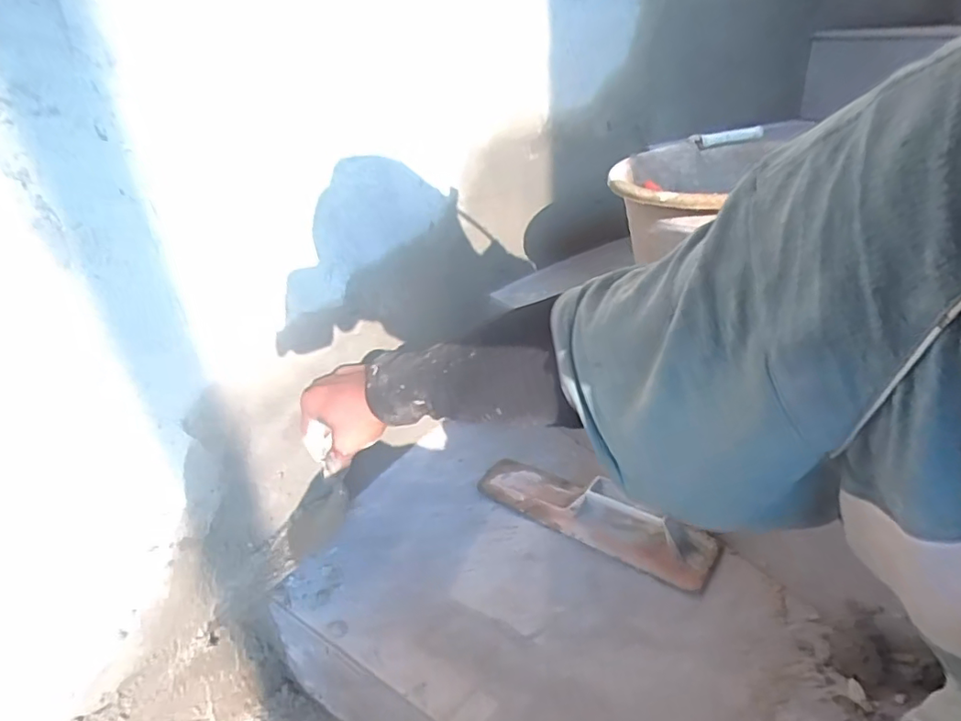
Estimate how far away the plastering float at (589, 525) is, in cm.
64.8
